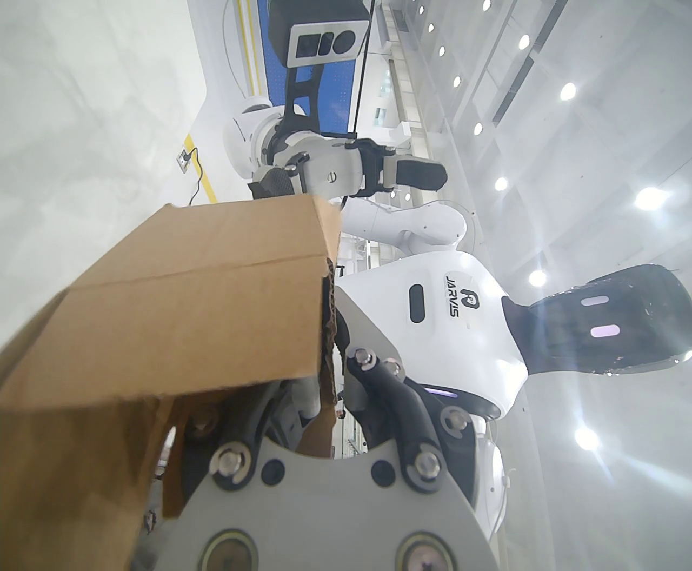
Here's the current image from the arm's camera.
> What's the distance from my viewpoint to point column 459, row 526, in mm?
Close to 48 mm.
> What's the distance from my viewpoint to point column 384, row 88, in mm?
Close to 5468 mm.
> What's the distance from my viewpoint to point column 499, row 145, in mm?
Close to 4003 mm.
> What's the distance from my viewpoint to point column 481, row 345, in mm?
Close to 379 mm.
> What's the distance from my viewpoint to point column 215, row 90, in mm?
Close to 1881 mm.
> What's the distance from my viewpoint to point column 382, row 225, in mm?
Close to 569 mm.
